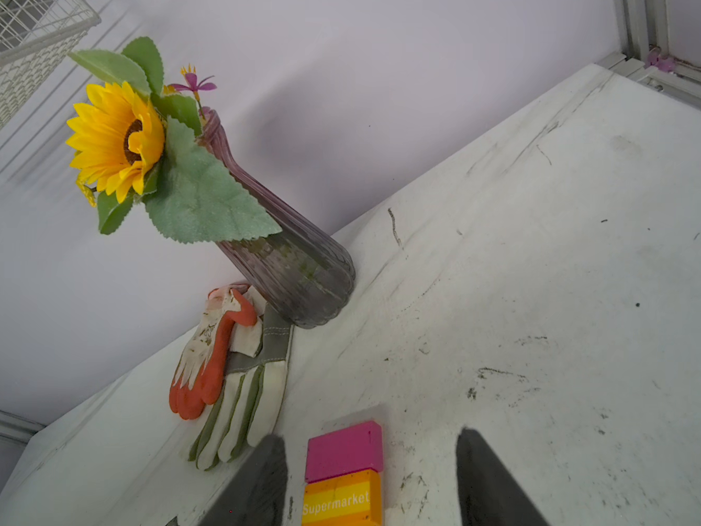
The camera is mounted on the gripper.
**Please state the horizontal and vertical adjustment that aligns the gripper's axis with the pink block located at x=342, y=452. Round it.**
left by 1 cm / down by 15 cm

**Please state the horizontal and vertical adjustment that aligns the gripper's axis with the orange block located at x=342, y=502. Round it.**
left by 1 cm / down by 16 cm

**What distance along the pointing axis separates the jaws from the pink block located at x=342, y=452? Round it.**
11 cm

